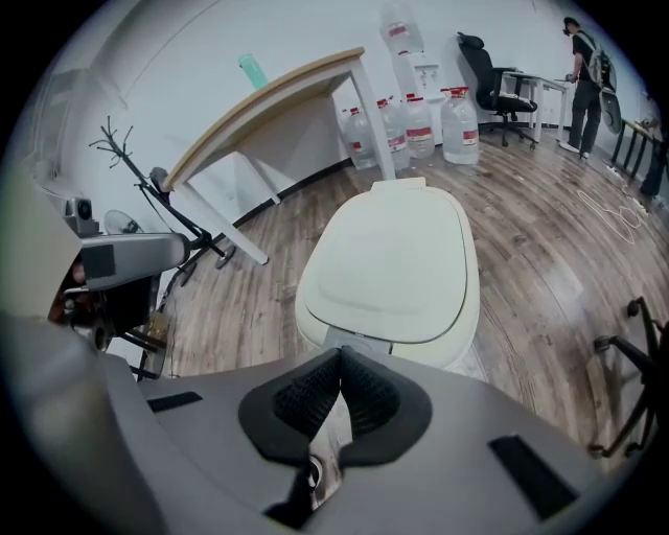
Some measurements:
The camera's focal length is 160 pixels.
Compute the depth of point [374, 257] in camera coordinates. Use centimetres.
20.0 centimetres
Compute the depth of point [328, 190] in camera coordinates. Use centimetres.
141.9 centimetres
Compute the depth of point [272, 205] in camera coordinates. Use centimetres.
185.0 centimetres
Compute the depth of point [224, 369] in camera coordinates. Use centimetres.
74.8 centimetres
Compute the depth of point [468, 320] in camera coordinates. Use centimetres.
12.2 centimetres
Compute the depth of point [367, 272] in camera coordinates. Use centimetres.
19.2 centimetres
